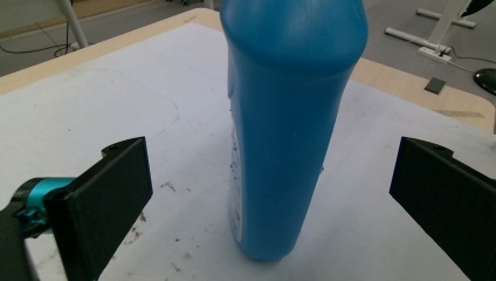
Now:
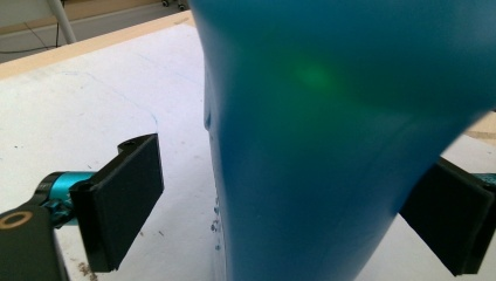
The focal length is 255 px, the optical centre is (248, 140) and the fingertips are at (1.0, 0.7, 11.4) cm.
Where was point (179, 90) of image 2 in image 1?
[194, 82]
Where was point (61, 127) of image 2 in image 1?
[101, 114]
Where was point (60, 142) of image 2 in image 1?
[103, 126]
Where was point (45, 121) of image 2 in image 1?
[87, 109]
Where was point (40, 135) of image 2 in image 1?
[86, 120]
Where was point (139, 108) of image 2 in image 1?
[162, 97]
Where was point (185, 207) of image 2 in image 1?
[205, 171]
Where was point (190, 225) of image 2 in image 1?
[210, 183]
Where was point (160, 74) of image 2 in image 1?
[177, 68]
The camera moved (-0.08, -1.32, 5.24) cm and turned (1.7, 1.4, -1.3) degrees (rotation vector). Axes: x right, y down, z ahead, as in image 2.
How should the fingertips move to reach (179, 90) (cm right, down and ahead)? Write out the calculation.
In image 1: (194, 82)
Lens distortion: small
With the camera's turn undone = (194, 82) rotated by (-1.7, -1.4, 1.3) degrees = (189, 88)
Parallax in x = 189 - 179 = 10 px
Pixels from centre = 189 - 248 = -59 px
Depth = (focal length * move right - pixels from centre * move ahead) / parallax = (255 * (-0.08) - (-59) * 5.24) / 10 = (-20.4 - (-309.16)) / 10 = 288.76 / 10 = 28.9 cm
Right of the camera = (x - centre x) * depth / focal length = (179 - 248) * 28.9 / 255 = -7.8 cm
Down from the camera = (y - centre y) * depth / focal length = (90 - 140) * 28.9 / 255 = -5.7 cm
From the fingertips = (right, down, depth) - fingertips = (-7.8, -5.7, 28.9) - (1.0, 0.7, 11.4) = (-8.8, -6.4, 17.5) cm
Between the fingers? no
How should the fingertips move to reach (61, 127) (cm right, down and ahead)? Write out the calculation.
In image 1: (101, 114)
Lens distortion: small
With the camera's turn undone = (101, 114) rotated by (-1.7, -1.4, 1.3) degrees = (94, 118)
Parallax in x = 94 - 61 = 33 px
Pixels from centre = 94 - 248 = -154 px
Depth = (focal length * move right - pixels from centre * move ahead) / parallax = (255 * (-0.08) - (-154) * 5.24) / 33 = (-20.4 - (-806.96)) / 33 = 786.56 / 33 = 23.8 cm
Right of the camera ≈ -17.7 cm
Down from the camera ≈ -1.3 cm
From the fingertips = (right, down, depth) - fingertips = (-17.7, -1.3, 23.8) - (1.0, 0.7, 11.4) = (-18.7, -2.0, 12.4) cm
Between the fingers? no
